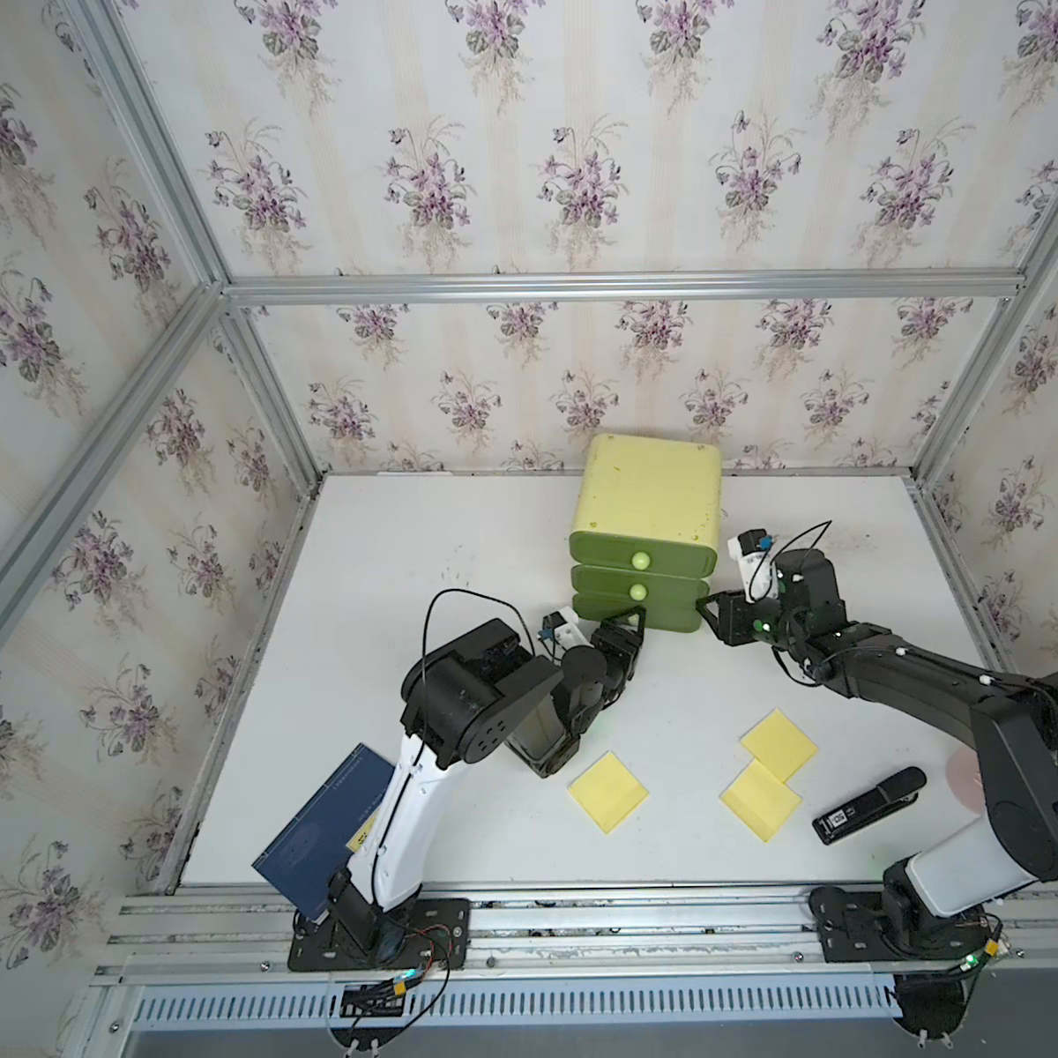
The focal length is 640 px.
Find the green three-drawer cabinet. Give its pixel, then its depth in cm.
(643, 541), 84.9 cm
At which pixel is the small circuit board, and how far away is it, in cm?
(371, 995), 72.1 cm
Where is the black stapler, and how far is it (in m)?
(891, 795), 0.803 m
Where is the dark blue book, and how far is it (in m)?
(305, 858), 0.789 m
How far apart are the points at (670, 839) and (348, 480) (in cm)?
86.9
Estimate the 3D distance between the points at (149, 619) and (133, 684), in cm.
8.2
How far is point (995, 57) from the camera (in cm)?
78.2
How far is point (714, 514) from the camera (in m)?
0.879
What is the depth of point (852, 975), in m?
0.732
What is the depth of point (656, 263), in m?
0.979
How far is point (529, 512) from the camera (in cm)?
124.0
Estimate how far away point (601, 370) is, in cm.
111.1
